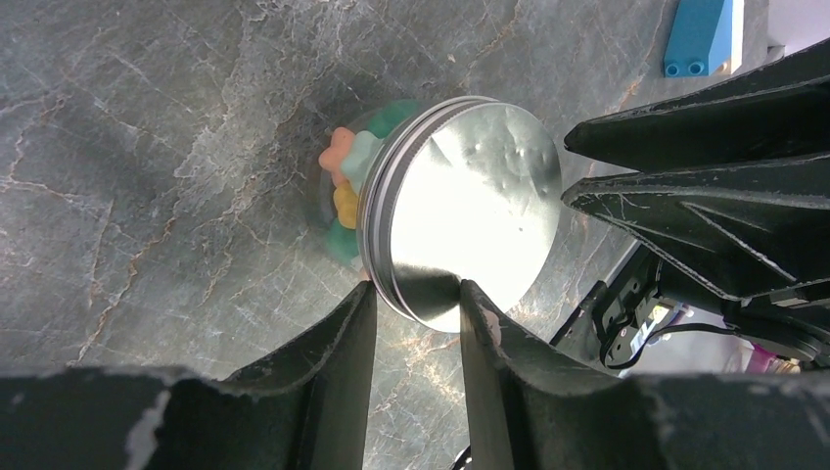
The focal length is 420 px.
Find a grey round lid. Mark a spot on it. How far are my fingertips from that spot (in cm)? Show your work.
Where the fingertips would meet: at (416, 289), depth: about 14.9 cm
Grey round lid: at (459, 211), depth: about 13.6 cm
Ahead = object depth - fingertip depth = 13.6 - 14.9 = -1.3 cm
Right of the fingertips: about 1.4 cm
Down from the fingertips: about -2.7 cm
Total distance = sqrt(ahead^2 + right^2 + down^2) = sqrt((-1.3)^2 + 1.4^2 + (-2.7)^2) = 3.3 cm
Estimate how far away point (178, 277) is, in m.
0.153
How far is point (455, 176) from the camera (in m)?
0.131
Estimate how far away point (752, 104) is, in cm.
13.4
